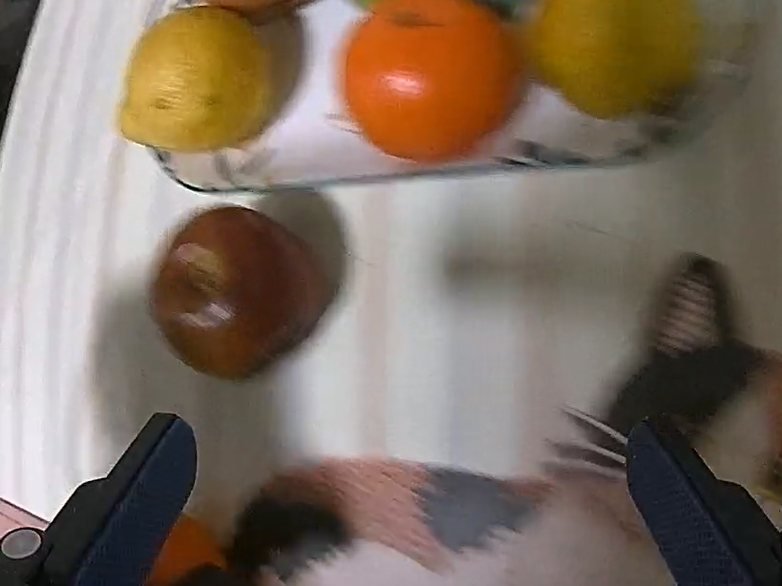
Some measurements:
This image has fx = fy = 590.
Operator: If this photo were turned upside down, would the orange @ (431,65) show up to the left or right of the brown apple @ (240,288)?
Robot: left
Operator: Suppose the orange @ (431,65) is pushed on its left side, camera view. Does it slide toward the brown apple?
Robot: no
